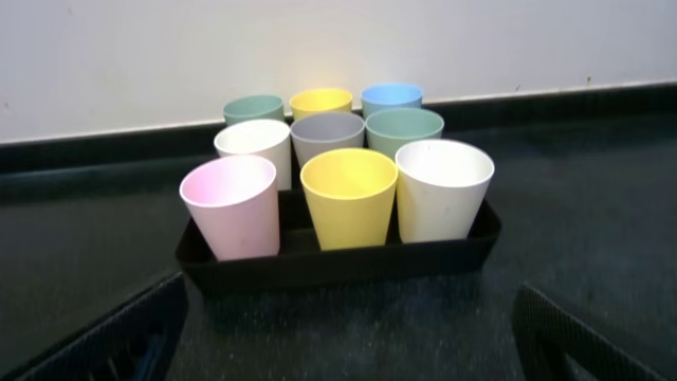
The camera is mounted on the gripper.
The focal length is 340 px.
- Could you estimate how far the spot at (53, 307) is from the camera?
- 0.313 meters
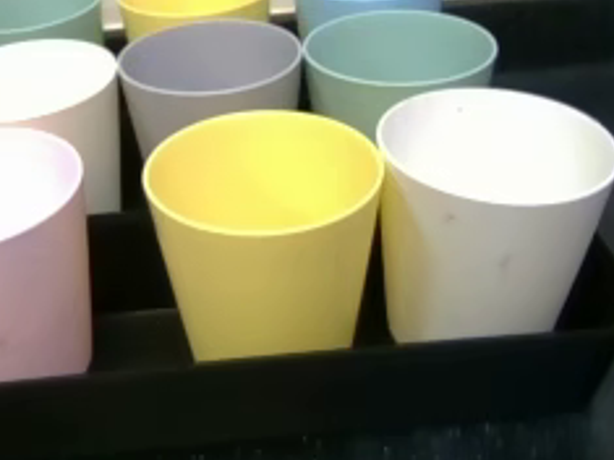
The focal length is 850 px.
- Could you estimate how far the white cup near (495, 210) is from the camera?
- 0.280 meters
